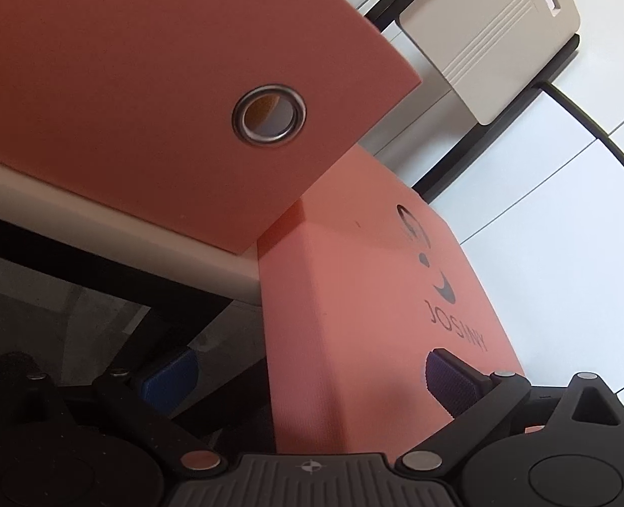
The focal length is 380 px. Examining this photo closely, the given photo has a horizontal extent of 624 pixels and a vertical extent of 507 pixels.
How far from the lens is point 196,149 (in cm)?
12.5

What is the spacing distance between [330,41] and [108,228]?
0.10 metres

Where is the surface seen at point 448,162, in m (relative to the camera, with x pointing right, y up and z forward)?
(0.253, 0.170, 0.655)

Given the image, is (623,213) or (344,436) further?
(623,213)

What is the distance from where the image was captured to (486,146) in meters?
0.64

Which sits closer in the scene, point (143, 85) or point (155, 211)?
point (143, 85)

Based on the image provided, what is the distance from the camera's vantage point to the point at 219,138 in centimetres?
12.5

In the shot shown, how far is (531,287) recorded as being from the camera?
512 millimetres

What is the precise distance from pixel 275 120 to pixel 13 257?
12.8cm

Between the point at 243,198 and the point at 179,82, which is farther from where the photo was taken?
the point at 243,198

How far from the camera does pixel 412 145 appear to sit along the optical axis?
798 mm

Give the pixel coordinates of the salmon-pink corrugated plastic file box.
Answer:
(366,307)

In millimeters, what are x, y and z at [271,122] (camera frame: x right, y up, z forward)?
(-14, 46, 126)

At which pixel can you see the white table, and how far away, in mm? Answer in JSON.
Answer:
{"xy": [593, 252], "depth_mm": 451}

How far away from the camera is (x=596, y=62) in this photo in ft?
1.64

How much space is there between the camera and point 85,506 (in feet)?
0.14

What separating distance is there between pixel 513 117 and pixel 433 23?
0.26 metres

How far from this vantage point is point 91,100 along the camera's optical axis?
0.10 metres

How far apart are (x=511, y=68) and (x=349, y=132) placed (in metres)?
0.58
